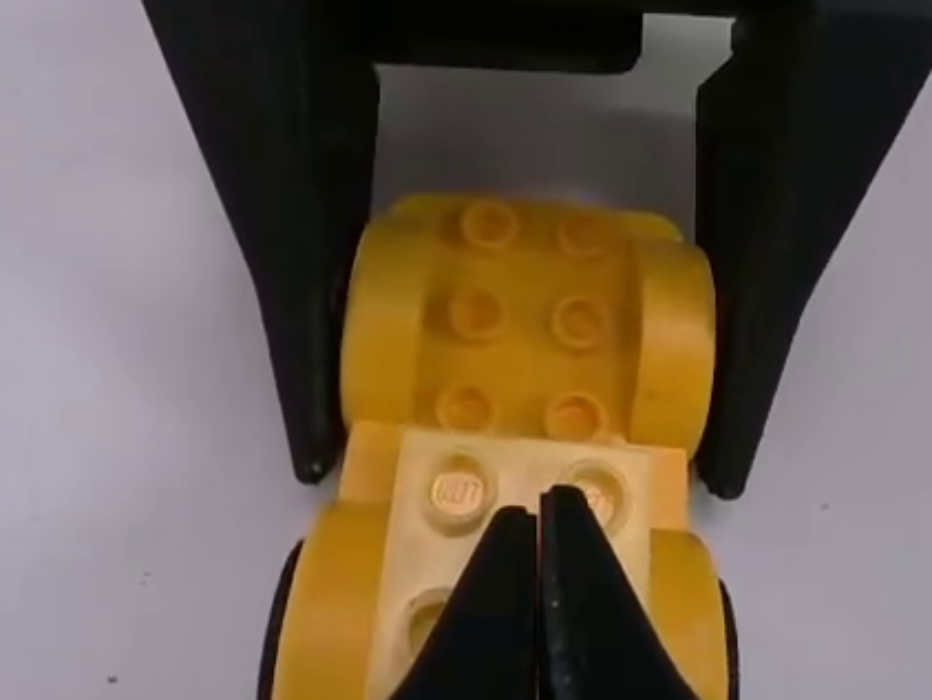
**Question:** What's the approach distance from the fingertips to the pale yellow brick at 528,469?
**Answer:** roughly 12 mm

